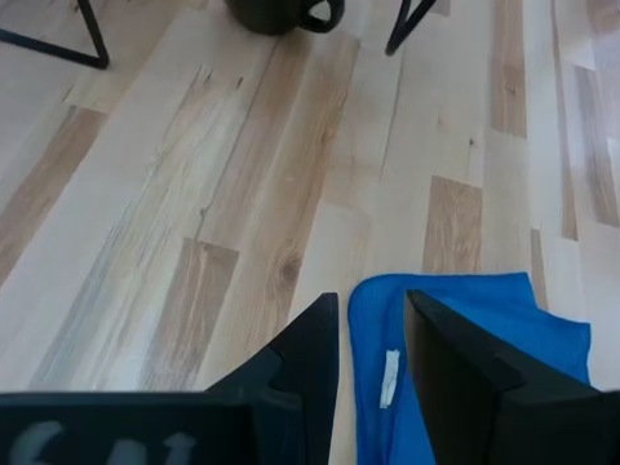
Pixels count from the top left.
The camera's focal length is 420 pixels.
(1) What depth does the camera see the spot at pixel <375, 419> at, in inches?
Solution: 9.9 in or so.
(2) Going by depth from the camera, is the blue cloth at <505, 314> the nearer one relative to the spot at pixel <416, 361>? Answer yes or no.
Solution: No.
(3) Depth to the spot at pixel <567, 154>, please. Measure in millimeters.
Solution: That's 391 mm.
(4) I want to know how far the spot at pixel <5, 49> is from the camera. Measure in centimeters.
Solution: Depth: 35.4 cm.
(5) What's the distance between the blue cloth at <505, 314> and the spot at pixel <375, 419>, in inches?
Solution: Around 4.8 in, point to point.
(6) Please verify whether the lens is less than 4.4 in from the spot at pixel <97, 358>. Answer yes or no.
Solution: No.
